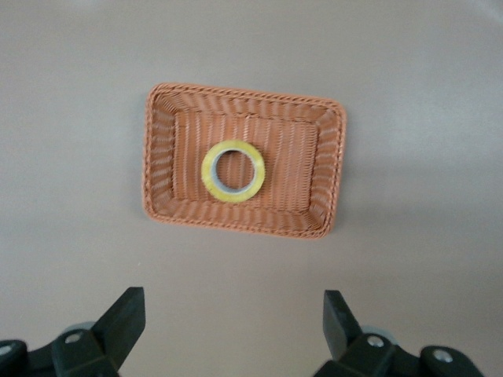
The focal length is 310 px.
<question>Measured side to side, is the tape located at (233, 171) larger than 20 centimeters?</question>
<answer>No.</answer>
